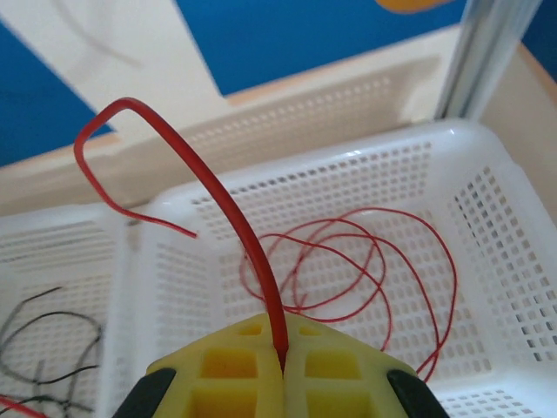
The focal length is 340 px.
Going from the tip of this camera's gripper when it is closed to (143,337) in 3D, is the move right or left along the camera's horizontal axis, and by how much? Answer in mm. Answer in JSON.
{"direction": "left", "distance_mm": 118}

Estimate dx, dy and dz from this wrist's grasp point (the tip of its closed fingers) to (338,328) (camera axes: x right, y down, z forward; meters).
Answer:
(0.064, 0.091, 0.263)

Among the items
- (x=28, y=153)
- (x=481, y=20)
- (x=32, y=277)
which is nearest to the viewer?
(x=481, y=20)

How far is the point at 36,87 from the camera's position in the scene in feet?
1.00

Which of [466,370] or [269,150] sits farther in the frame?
[269,150]

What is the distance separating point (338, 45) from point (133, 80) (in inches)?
7.86

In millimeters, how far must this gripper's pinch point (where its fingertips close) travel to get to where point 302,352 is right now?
24

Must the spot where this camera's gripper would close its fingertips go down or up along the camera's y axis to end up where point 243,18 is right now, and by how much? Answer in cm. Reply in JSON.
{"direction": "up", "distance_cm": 19.5}

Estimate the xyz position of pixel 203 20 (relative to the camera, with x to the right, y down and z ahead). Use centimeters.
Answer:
(-6.1, -15.7, 28.2)

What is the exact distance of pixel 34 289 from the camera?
1.476 ft

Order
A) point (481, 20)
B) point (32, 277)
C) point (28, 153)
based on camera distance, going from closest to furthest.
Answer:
point (481, 20), point (28, 153), point (32, 277)

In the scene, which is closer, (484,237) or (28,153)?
(484,237)

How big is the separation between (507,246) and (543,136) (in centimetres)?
11.8

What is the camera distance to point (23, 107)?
1.055 feet

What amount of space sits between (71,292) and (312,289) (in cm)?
30.9

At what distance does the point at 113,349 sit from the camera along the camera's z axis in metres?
0.29

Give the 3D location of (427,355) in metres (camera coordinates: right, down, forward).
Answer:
(0.147, 0.143, 0.330)

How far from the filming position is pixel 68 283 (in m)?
0.44

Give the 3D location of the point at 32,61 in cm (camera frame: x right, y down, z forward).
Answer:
(-20.5, -12.4, 28.4)

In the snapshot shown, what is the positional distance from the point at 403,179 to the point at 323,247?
113mm

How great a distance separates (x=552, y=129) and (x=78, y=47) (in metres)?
0.42

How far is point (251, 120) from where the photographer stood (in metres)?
0.40

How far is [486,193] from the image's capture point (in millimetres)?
314

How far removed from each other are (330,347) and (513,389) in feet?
1.04

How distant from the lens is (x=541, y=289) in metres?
0.27

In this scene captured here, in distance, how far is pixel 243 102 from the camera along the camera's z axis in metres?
0.37

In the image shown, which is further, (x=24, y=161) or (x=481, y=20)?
(x=24, y=161)
